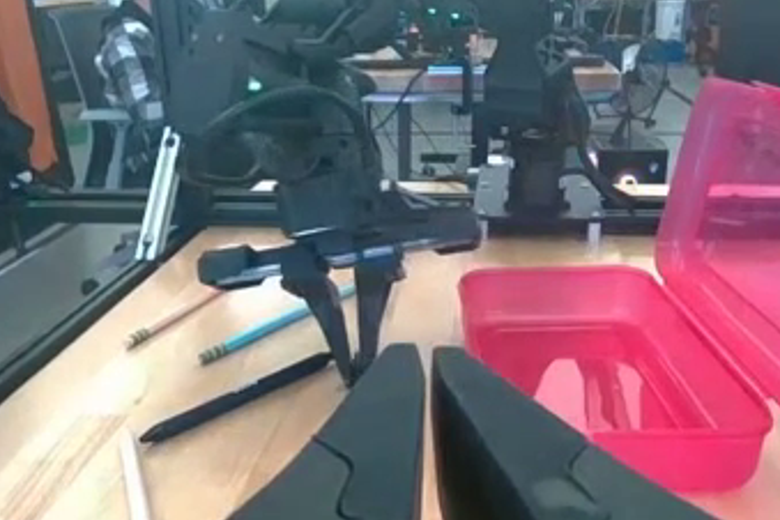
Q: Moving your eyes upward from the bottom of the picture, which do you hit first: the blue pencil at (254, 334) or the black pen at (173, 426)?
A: The black pen
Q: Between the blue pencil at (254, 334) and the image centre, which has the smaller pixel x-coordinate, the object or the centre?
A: The object
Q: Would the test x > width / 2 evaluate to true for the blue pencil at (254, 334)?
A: No
